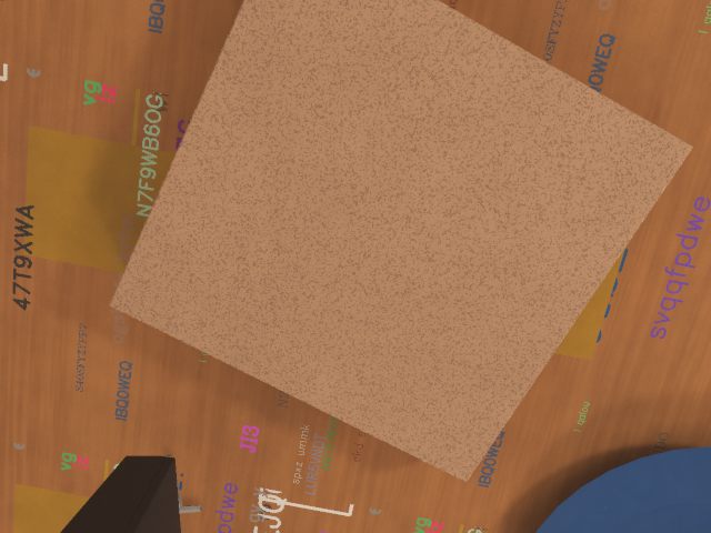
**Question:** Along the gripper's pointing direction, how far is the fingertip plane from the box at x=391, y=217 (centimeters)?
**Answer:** 20.7

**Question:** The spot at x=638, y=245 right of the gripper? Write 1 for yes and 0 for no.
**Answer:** 1

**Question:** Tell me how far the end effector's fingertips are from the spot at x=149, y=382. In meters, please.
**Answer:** 0.301

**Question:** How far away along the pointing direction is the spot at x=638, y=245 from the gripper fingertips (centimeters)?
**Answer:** 23.8

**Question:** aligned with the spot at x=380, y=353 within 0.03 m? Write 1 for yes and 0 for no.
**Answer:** 0

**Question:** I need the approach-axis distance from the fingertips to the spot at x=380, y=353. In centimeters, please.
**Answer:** 20.8

